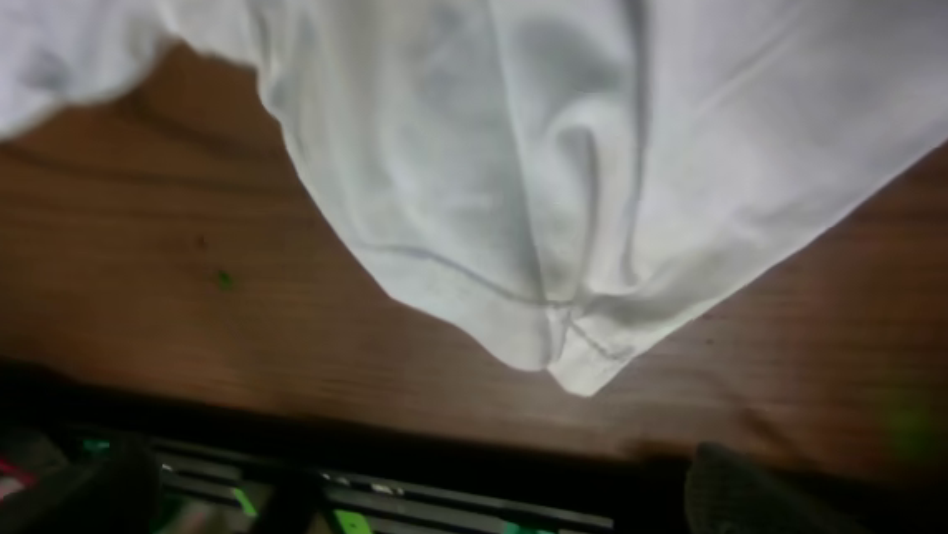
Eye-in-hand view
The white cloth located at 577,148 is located 8.4 centimeters from the end effector's fingertips.
